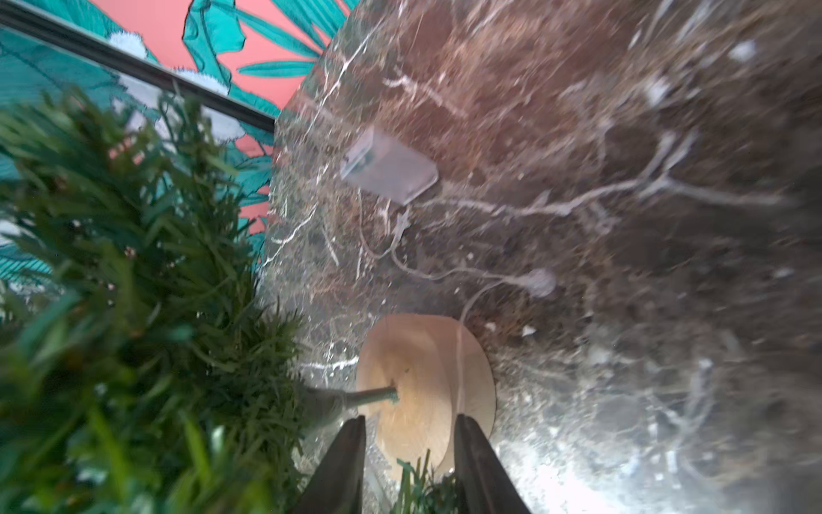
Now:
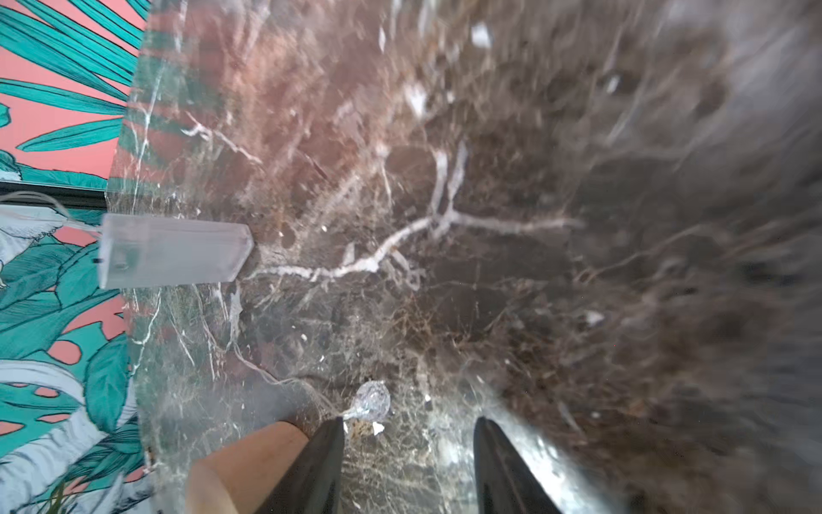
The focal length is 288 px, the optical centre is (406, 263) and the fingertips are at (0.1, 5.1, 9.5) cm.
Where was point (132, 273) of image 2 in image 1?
[361, 174]
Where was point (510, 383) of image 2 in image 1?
[680, 310]
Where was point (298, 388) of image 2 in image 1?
[451, 293]
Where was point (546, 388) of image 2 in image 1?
[715, 318]
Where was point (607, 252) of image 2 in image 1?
[815, 227]
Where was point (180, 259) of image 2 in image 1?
[389, 175]
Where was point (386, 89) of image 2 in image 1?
[626, 78]
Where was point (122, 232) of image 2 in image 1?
[375, 141]
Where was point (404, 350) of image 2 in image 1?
[576, 276]
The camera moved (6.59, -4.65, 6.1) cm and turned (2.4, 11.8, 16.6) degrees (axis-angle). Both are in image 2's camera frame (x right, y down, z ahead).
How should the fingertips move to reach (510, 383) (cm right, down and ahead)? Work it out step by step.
In image 1: (680, 310)
Lens distortion: small
Corrected for the turn = (680, 310) rotated by (-2.4, -11.8, -16.6) degrees = (588, 253)
Parallax in y = 253 - 383 = -130 px
Pixels from centre = 253 - 263 = -10 px
Depth = (focal length * move down - pixels from centre * move ahead) / parallax = (288 * (-4.65) - (-10) * 6.1) / (-130) = (-1339.2 - (-61)) / (-130) = -1278.2 / (-130) = 9.8 cm
Right of the camera: about 3.6 cm
Down from the camera: about 3.8 cm
Offset = (right, down, depth) - fingertips = (3.6, 3.8, 9.8) - (0.1, 5.1, 9.5) = (3.5, -1.3, 0.3) cm
Is that point where the fingertips would close? maybe
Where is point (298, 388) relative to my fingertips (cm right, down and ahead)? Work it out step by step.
In image 1: (451, 293)
Lens distortion: small
Corrected for the turn = (451, 293) rotated by (-2.4, -11.8, -16.6) degrees = (401, 299)
Parallax in x = 401 - 298 = 103 px
Pixels from centre = 401 - 406 = -5 px
Depth = (focal length * move right - pixels from centre * move ahead) / parallax = (288 * 6.59 - (-5) * 6.1) / 103 = (1897.92 - (-30.5)) / 103 = 1928.42 / 103 = 18.7 cm
Right of the camera: about -7.0 cm
Down from the camera: about 7.5 cm
Offset = (right, down, depth) - fingertips = (-7.0, 7.5, 18.7) - (0.1, 5.1, 9.5) = (-7.1, 2.4, 9.2) cm
Is that point where the fingertips would close? no
